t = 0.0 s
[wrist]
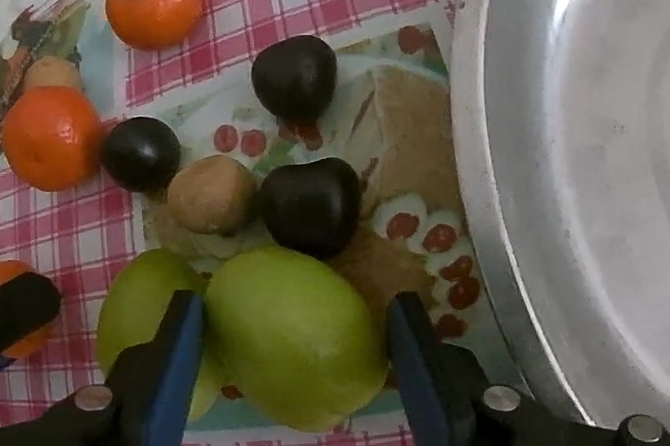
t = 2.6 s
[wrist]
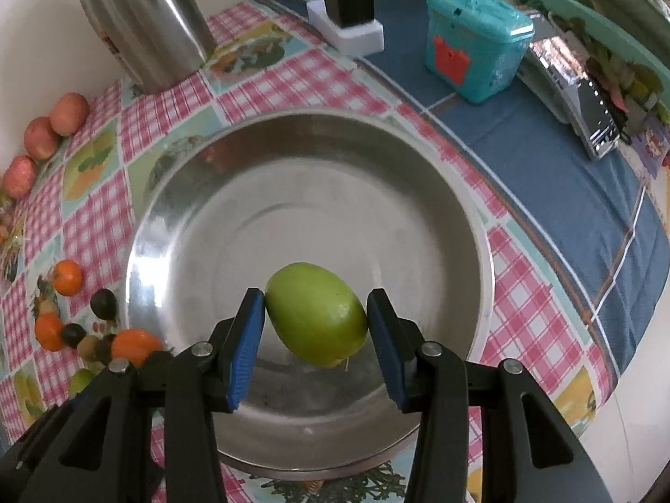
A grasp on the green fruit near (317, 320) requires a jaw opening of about 5.1 centimeters.
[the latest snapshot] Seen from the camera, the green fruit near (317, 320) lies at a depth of 10.9 centimeters.
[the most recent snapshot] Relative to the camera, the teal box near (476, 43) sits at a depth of 15.3 centimeters.
